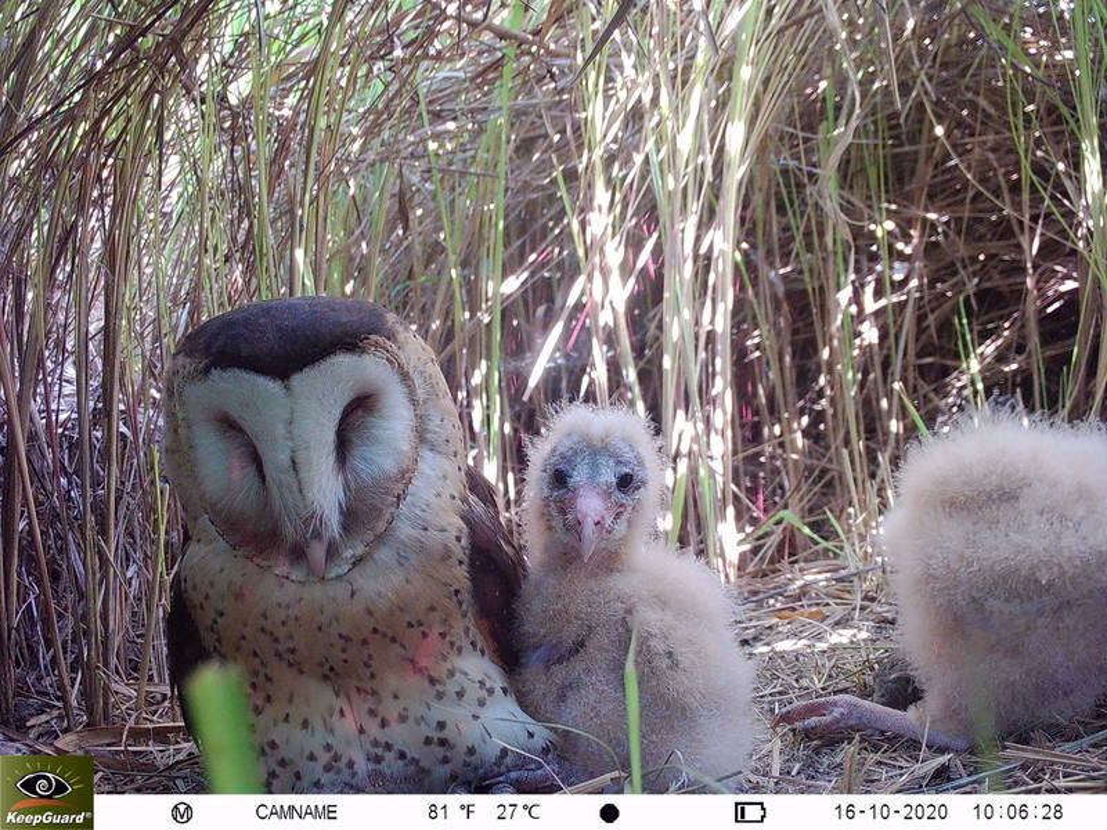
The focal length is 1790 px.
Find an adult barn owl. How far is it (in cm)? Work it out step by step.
Location: (339, 551)
Edges: (256, 306), (422, 791)
Apparent size = √((422 - 256)² + (791 - 306)²) = 513 px
Physical size ≈ 20.0 cm
Depth = focal length · physical size / apparent size = 1790 · 20.0 / 513 = 69.8 cm
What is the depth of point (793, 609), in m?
0.919
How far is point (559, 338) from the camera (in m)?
0.921
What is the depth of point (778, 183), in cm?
98.6
